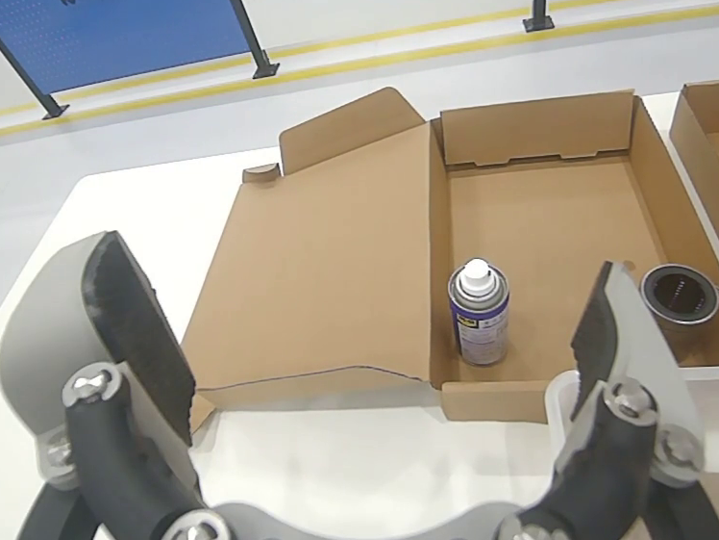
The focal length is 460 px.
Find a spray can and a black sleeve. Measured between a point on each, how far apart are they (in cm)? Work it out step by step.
Spray can: at (480, 313), depth ≈ 32.4 cm
Black sleeve: at (679, 296), depth ≈ 33.2 cm
Gap across the image ≈ 15.0 cm
Depth gap = 33.2 − 32.4 = 0.8 cm
Total distance = √(gap across the image² + depth gap²) = √(15.0² + 0.8²) = 15.0 cm
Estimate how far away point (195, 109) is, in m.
2.399
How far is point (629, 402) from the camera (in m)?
0.081
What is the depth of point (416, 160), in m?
0.483
